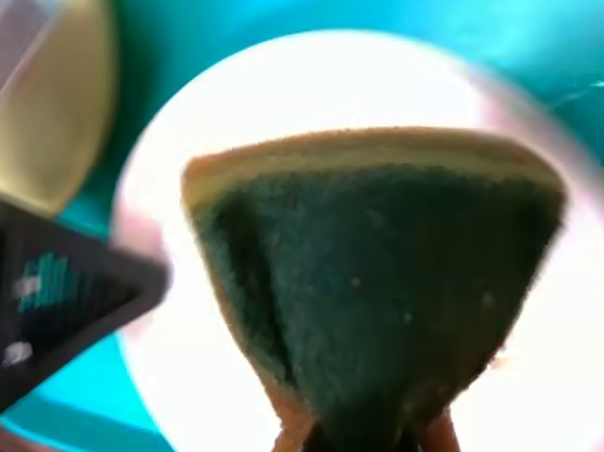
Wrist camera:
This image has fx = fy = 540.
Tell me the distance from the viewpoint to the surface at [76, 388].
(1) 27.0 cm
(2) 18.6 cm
1
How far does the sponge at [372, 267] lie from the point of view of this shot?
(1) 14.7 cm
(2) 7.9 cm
2
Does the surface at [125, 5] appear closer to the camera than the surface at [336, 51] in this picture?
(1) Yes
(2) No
2
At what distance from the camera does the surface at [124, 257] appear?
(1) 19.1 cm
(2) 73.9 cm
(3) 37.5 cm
1
